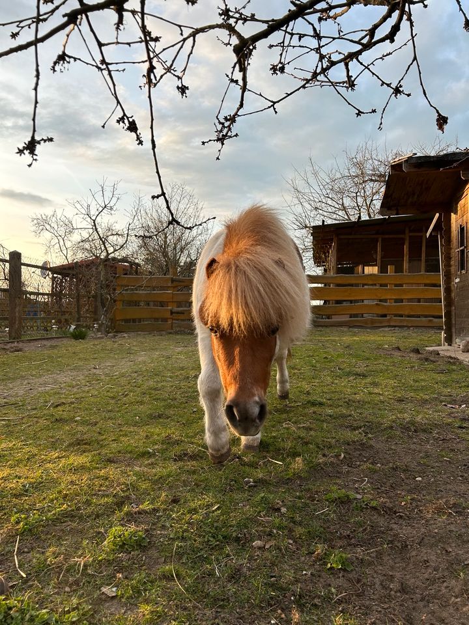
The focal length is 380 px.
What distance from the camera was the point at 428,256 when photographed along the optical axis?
1858 cm

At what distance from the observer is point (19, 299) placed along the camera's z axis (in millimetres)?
9414

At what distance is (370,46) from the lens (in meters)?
2.08

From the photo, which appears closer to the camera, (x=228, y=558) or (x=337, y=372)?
(x=228, y=558)

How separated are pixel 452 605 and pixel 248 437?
1568 millimetres

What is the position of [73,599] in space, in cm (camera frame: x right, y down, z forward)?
(-62, 110, 146)

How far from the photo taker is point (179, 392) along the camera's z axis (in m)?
4.66

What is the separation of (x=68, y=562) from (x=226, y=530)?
0.72 meters

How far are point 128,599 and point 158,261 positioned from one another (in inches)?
745

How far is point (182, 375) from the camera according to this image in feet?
18.6

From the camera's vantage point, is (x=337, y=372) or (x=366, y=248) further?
(x=366, y=248)

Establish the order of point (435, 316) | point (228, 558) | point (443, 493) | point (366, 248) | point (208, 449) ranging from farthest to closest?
point (366, 248), point (435, 316), point (208, 449), point (443, 493), point (228, 558)

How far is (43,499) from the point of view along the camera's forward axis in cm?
217

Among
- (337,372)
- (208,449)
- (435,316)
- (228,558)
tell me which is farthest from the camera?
(435,316)

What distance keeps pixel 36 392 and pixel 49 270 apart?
6962 millimetres

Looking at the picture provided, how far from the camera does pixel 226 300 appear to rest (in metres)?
2.12

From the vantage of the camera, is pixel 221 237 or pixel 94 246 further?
pixel 94 246

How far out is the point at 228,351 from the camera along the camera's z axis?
219cm

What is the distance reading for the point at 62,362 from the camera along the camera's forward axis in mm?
6852

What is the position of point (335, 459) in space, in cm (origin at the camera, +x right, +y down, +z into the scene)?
(73, 106, 274)

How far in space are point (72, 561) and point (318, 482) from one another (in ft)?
4.73

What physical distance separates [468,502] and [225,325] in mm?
1719

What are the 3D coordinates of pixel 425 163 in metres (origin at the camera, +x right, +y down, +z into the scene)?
(3.10, -2.43, 6.23)
